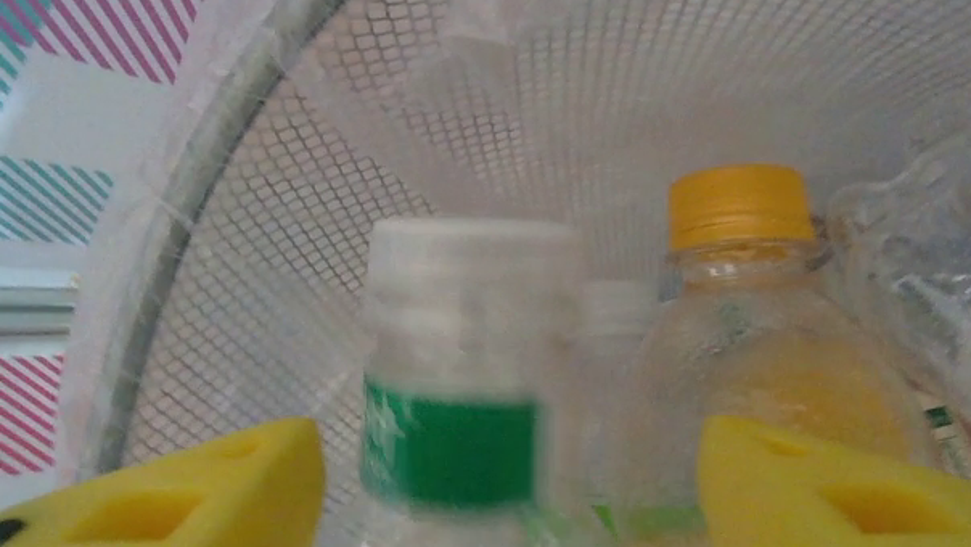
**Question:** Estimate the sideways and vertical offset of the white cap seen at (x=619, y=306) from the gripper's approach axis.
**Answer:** 3.5 cm to the right, then 4.2 cm down

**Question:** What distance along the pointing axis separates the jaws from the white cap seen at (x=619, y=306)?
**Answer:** about 9.8 cm

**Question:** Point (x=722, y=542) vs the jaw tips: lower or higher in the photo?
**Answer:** lower

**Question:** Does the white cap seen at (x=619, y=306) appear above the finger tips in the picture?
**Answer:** yes

